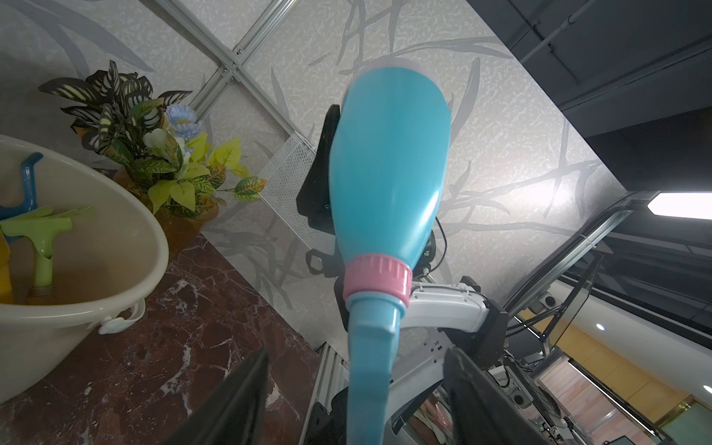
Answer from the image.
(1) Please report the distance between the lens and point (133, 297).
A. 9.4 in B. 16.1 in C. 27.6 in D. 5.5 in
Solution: A.
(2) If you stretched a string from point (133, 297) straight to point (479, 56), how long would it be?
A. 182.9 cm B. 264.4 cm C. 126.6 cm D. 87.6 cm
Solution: D.
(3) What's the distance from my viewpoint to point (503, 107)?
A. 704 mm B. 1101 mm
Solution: A.
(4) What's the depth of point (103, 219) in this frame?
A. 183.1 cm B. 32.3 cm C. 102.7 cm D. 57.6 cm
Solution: B.
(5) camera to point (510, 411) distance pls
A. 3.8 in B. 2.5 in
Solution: B.
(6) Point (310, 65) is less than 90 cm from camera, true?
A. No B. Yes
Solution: B.
